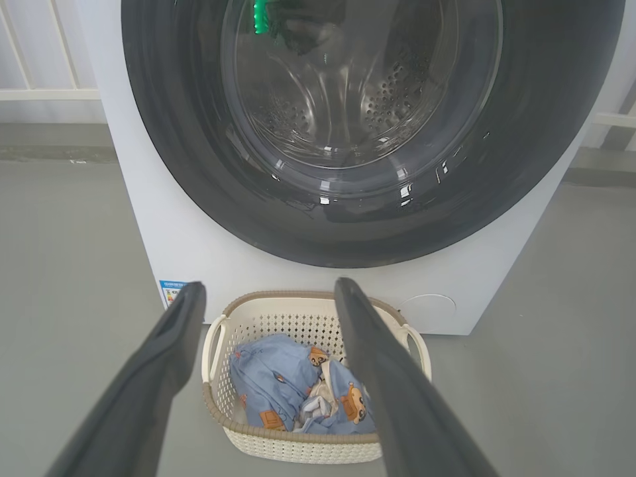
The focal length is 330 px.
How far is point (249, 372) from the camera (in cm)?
48.4
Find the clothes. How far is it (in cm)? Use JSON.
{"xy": [267, 391], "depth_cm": 46.9}
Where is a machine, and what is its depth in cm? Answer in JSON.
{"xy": [187, 238], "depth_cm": 49.9}
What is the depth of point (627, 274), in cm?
78.7
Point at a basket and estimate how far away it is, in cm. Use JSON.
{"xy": [246, 430], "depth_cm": 36.6}
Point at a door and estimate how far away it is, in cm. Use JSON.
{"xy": [187, 165], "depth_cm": 39.3}
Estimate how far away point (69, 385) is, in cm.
53.8
